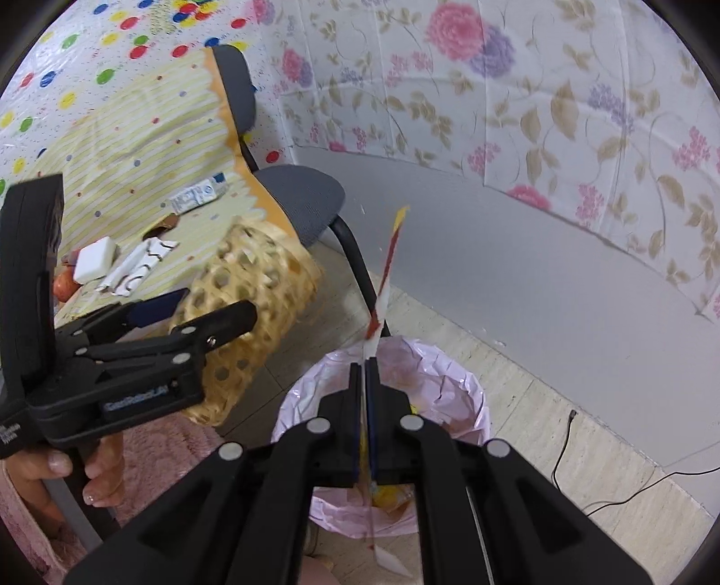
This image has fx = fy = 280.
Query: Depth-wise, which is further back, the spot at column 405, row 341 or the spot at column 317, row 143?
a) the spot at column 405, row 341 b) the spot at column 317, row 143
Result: b
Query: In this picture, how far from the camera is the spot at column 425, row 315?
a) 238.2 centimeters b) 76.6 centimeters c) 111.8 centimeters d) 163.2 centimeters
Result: b
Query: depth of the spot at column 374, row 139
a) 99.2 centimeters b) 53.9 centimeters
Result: b
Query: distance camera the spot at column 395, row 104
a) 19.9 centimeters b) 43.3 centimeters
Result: b
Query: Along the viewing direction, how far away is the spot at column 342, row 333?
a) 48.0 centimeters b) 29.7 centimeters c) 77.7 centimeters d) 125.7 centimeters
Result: c
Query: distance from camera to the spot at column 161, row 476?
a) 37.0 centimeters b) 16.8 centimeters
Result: b
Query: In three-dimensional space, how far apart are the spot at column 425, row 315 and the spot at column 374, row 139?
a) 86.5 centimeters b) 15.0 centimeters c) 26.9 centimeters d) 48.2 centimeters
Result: d
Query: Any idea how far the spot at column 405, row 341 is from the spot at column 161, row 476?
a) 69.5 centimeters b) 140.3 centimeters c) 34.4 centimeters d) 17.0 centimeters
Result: c
